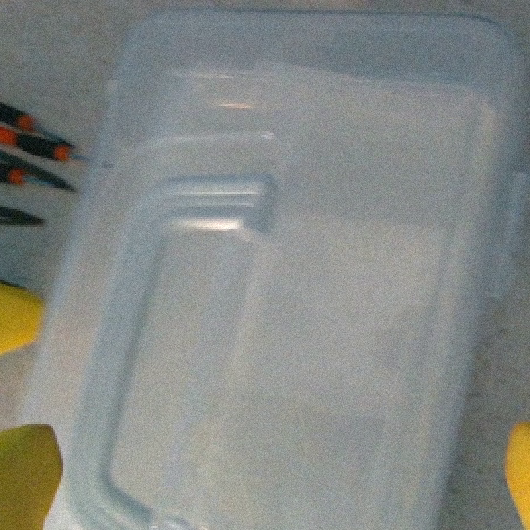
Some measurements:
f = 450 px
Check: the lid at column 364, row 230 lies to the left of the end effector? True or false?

false

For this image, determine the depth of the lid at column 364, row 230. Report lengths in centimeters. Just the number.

25.4

